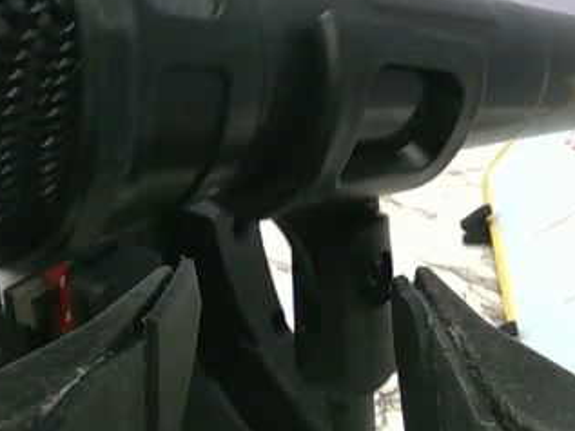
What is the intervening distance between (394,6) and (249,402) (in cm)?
12.5

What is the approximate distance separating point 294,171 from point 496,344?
4.1 centimetres

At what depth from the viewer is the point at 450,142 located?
134 mm

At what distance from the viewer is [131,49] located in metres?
0.088

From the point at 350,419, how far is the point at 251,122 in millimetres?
90

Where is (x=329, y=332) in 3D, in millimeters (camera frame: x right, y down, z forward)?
(9, 24, 148)

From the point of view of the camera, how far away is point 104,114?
88mm

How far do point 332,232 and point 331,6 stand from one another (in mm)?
47

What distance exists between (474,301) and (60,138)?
1.683 feet

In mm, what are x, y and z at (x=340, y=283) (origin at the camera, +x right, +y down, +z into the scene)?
(11, 14, 143)

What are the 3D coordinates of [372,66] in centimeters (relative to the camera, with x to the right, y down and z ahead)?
(1.4, -2.4, 11.3)

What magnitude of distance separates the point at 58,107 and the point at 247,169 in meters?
0.033

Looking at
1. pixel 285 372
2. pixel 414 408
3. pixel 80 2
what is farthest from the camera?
pixel 285 372

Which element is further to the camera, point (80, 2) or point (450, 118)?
point (450, 118)

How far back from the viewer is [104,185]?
9.3cm

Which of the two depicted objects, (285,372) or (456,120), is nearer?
(456,120)

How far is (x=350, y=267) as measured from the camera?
143 millimetres

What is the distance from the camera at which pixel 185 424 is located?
18.3cm

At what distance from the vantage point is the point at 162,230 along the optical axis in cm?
19.7

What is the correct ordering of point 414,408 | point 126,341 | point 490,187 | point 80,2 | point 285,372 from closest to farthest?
1. point 80,2
2. point 126,341
3. point 414,408
4. point 285,372
5. point 490,187

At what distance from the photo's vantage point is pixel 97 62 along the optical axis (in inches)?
3.38

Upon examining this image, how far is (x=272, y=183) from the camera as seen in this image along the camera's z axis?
117 millimetres

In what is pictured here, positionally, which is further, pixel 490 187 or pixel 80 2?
pixel 490 187
